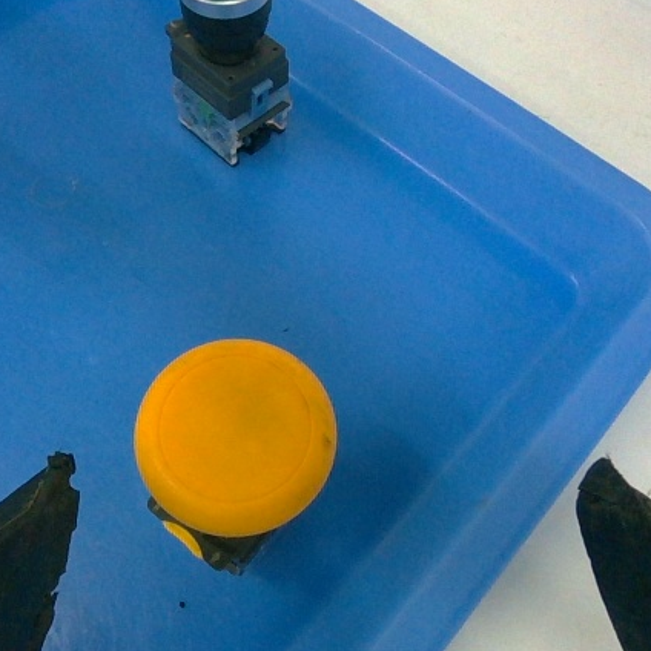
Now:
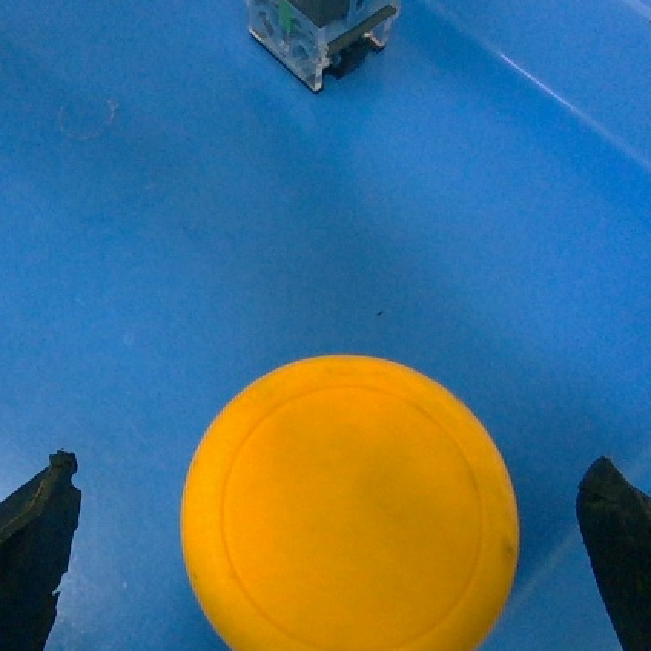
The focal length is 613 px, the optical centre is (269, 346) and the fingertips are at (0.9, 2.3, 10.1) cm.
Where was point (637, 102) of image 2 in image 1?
[472, 167]
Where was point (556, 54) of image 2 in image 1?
[412, 133]
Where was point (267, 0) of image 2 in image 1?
[191, 99]
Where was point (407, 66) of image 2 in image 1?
[303, 142]
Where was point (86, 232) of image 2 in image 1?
[56, 280]
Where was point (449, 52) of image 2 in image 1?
[334, 131]
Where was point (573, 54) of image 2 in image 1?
[423, 133]
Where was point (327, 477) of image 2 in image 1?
[221, 407]
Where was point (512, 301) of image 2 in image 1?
[383, 315]
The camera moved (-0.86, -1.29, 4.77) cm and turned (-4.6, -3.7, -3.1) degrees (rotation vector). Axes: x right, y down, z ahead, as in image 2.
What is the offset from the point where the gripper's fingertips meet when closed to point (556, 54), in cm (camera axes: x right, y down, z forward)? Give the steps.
In image 1: (412, 133)
Lens distortion: small
Without the rotation = (412, 133) rotated by (4.6, 3.7, 3.1) degrees = (473, 81)
Parallax in x = 473 − 556 = -83 px
Pixels from centre = 473 − 269 = 204 px
Depth = (focal length × move right − pixels from centre × move ahead) ÷ parallax = (613 × (-0.86) − 204 × 4.77) ÷ (-83) = (-527.18 − 973.08) ÷ (-83) = -1500.26 ÷ (-83) = 18.1 cm
Right of the camera = (x − centre x) × depth ÷ focal length = (556 − 269) × 18.1 ÷ 613 = 8.5 cm
Down from the camera = (y − centre y) × depth ÷ focal length = (54 − 346) × 18.1 ÷ 613 = -8.6 cm
Offset = (right, down, depth) − fingertips = (8.5, -8.6, 18.1) − (0.9, 2.3, 10.1) = (7.6, -10.9, 8.0) cm
Between the fingers? no
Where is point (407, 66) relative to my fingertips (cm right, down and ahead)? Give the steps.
In image 1: (303, 142)
Lens distortion: small
Without the rotation = (303, 142) rotated by (4.6, 3.7, 3.1) degrees = (357, 88)
Parallax in x = 357 − 407 = -50 px
Pixels from centre = 357 − 269 = 88 px
Depth = (focal length × move right − pixels from centre × move ahead) ÷ parallax = (613 × (-0.86) − 88 × 4.77) ÷ (-50) = (-527.18 − 419.76) ÷ (-50) = -946.94 ÷ (-50) = 18.9 cm
Right of the camera = (x − centre x) × depth ÷ focal length = (407 − 269) × 18.9 ÷ 613 = 4.3 cm
Down from the camera = (y − centre y) × depth ÷ focal length = (66 − 346) × 18.9 ÷ 613 = -8.6 cm
Offset = (right, down, depth) − fingertips = (4.3, -8.6, 18.9) − (0.9, 2.3, 10.1) = (3.4, -10.9, 8.8) cm
Between the fingers? no
